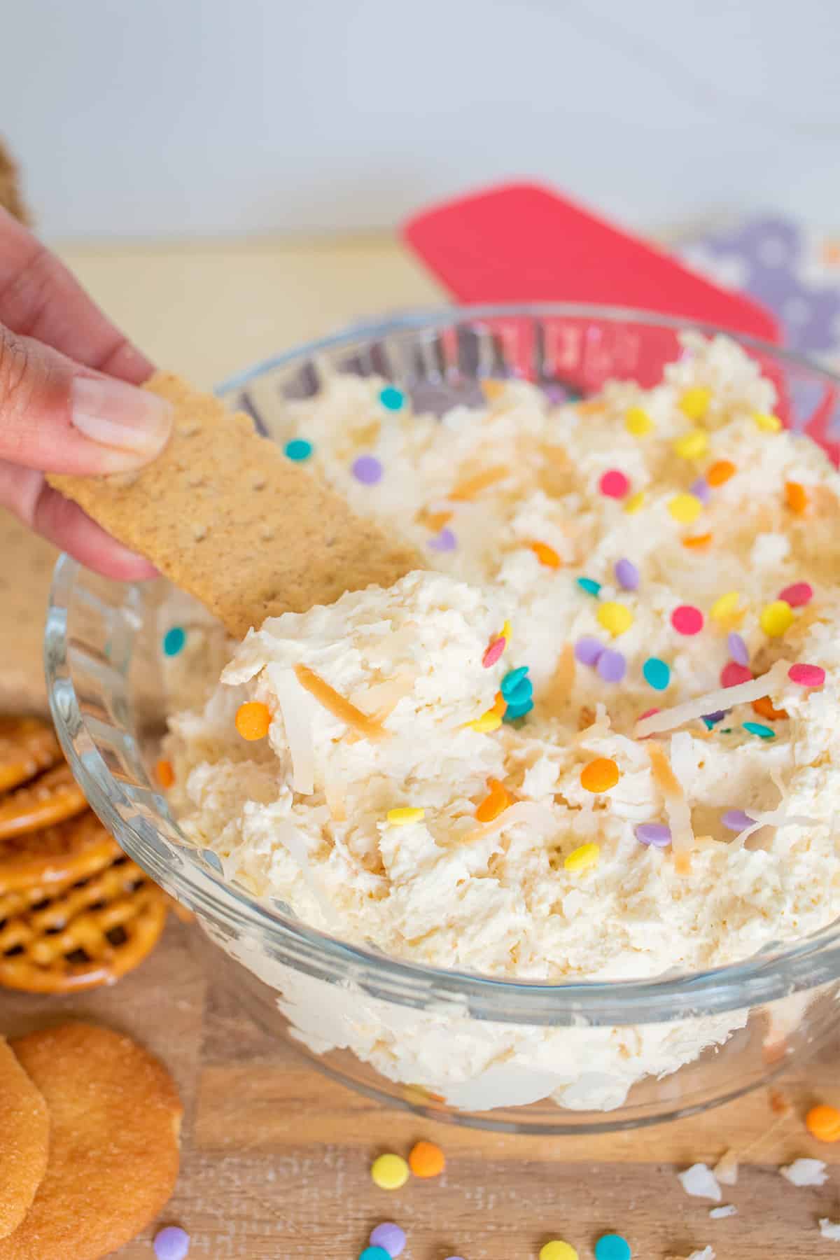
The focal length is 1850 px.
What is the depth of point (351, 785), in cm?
26.5
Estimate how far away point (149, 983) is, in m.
0.308
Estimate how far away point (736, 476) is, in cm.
31.0
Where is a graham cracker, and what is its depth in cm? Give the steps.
Pixel: (238, 518)
Edge pixels: (50, 475), (389, 584)
Apparent span = √((389 - 50)² + (584 - 475)²) = 356 px
Physical span ≈ 5.6 cm
Depth = focal length × physical span / apparent span = 1850 × 5.6 / 356 = 29.1 cm
